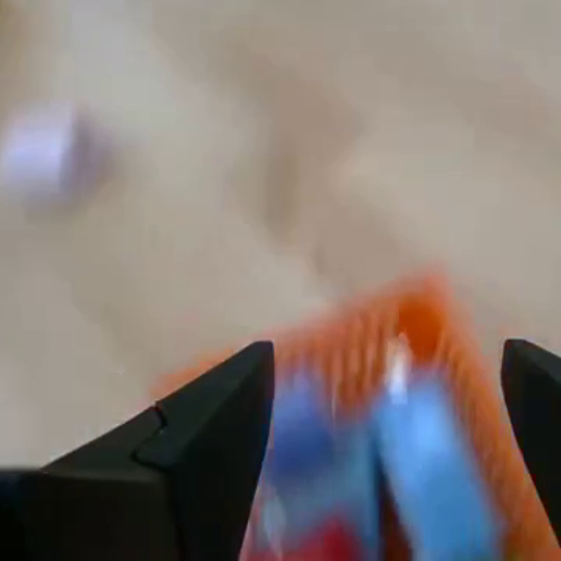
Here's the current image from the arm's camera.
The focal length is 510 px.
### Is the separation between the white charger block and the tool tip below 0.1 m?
No

